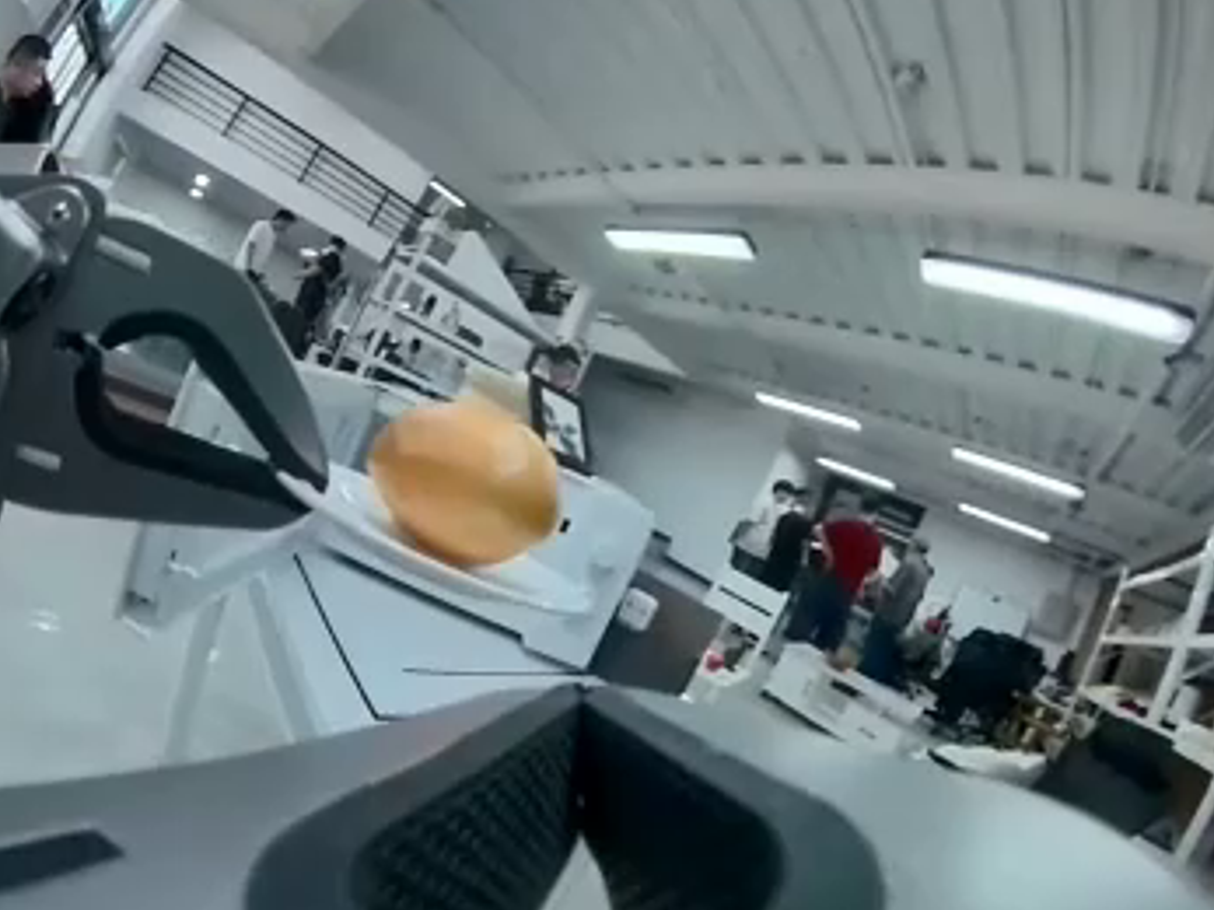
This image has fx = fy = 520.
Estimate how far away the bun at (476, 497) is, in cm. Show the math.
Real size ≈ 7.1 cm
Opposite edges: (418, 406), (516, 559)
Size in pixels = sqrt((516 - 418)^2 + (559 - 406)^2) = 182 px
Depth = focal length * real size / size in pixels = 520 * 7.1 / 182 = 20.3 cm
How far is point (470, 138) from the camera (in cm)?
354.3
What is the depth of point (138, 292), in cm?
11.9
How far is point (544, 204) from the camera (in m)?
3.81
